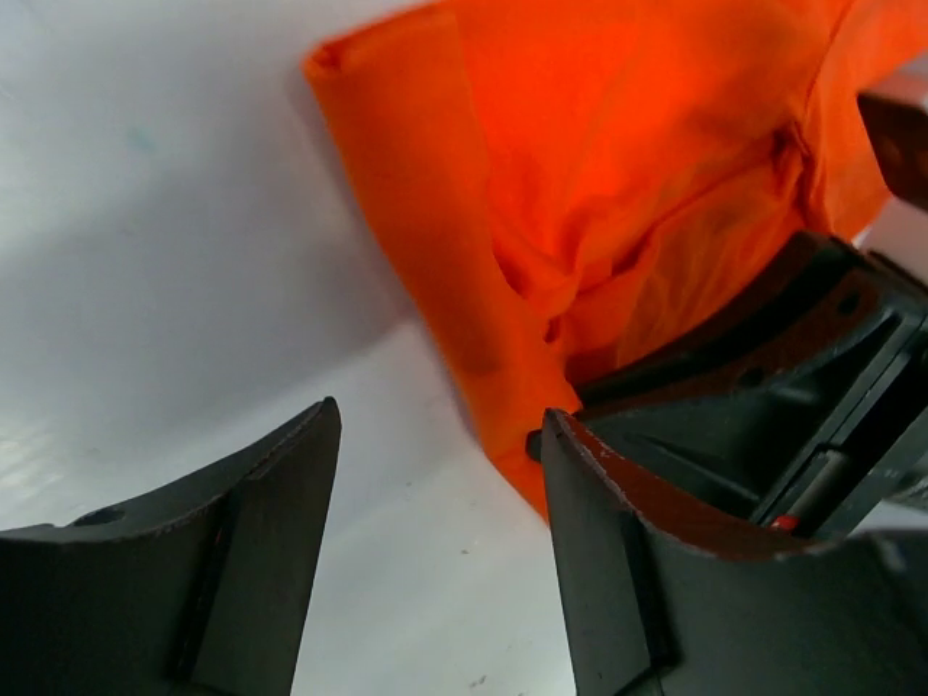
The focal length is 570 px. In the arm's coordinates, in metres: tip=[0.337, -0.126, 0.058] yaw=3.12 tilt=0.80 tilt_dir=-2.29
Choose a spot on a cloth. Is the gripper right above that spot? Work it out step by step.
Cloth: pixel (577, 173)
Spot straight below the gripper: (366, 369)
Gap right in the picture ≈ 0.079 m
Gap up in the picture ≈ 0.063 m
Picture right, in the arm's axes = (cos(yaw), sin(yaw)) = (cos(3.12), sin(3.12)) = (-1.000, 0.022)
Picture up, in the arm's axes = (-sin(yaw), cos(yaw)) = (-0.022, -1.000)
Move = gap right × picture right + gap up × picture up = 0.079 × (-1.000, 0.022) + 0.063 × (-0.022, -1.000) = (-0.080, -0.061) m
Target = tip + move = (0.337, -0.126) + (-0.080, -0.061) = (0.257, -0.187) m
Length of the move = √((-0.080)² + (-0.061)²) = 0.101 m
Lined up (within 0.02 m)? 0.101 ≥ 0.02, so no
